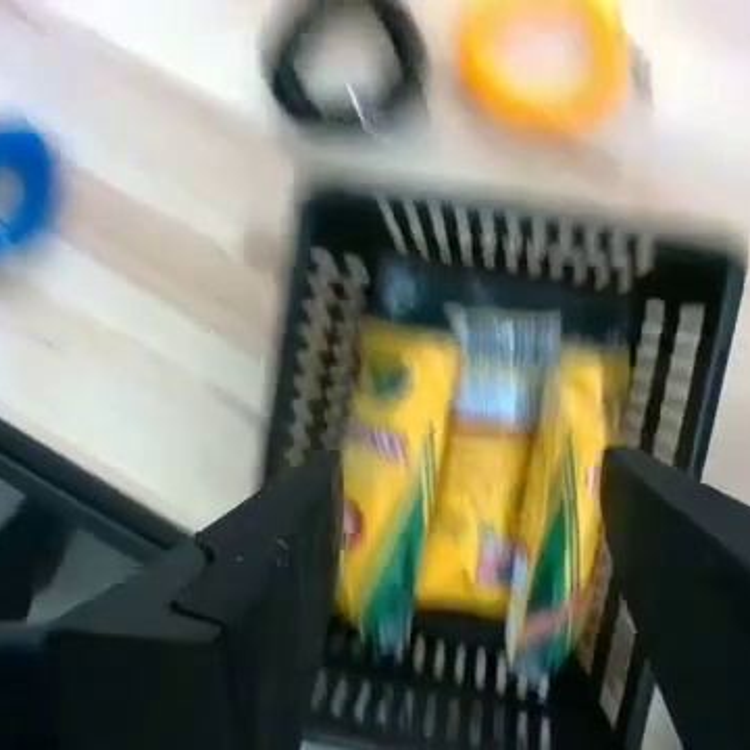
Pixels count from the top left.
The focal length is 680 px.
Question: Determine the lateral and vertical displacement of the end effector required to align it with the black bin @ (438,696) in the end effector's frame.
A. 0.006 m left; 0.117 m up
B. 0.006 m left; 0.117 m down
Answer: B

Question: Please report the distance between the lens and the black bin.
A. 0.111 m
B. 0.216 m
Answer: B

